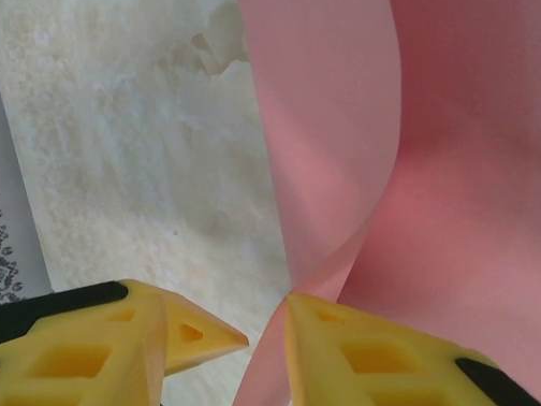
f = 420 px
Gripper-frame vertical error to the thin pink-red paper sheet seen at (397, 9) in cm? Just the number. Positive means up.

5.8

I need the approach-axis distance from the fingertips to the thin pink-red paper sheet. (in cm) Just the number.

5.2

Which way is the thin pink-red paper sheet from the fingertips, left or right, and how far in cm? Just the number. Positive means right.

4.7

